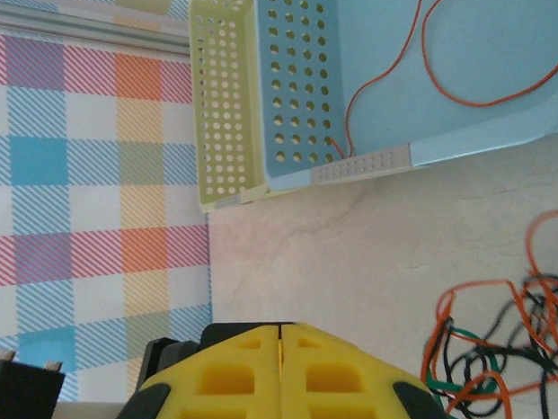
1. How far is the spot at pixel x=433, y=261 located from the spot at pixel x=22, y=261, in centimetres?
I'd say 67 centimetres.
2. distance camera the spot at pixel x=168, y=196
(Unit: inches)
Somewhere near 29 inches.
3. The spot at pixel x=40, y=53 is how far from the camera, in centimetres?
Approximately 63 centimetres.
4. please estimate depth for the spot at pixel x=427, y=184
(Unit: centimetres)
Estimated at 25 centimetres.
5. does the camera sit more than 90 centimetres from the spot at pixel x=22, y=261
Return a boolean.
False
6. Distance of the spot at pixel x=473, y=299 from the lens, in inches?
The camera is 9 inches from the spot at pixel x=473, y=299.
